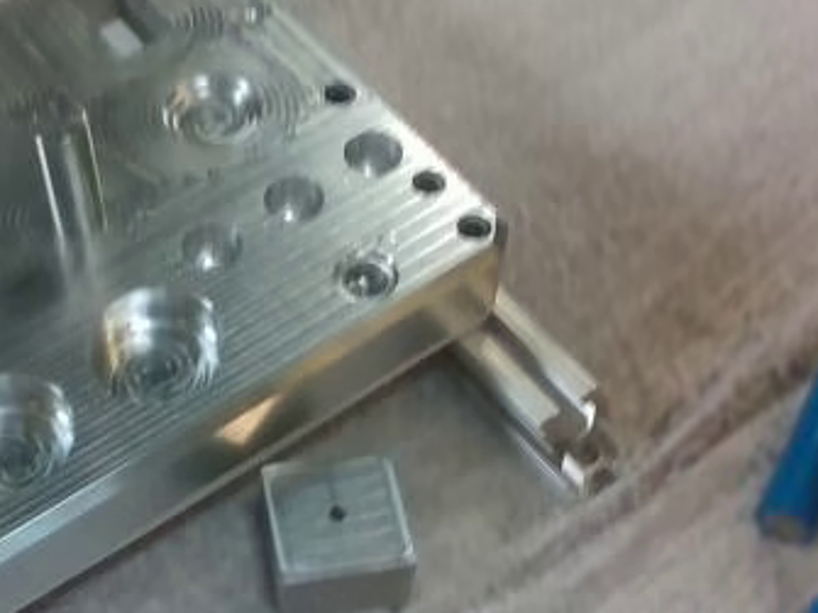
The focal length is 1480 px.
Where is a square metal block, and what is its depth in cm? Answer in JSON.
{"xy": [340, 538], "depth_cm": 42.9}
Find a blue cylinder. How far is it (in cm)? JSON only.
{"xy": [802, 489], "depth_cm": 44.7}
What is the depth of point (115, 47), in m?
0.504
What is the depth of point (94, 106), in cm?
48.3
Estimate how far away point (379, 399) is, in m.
0.488
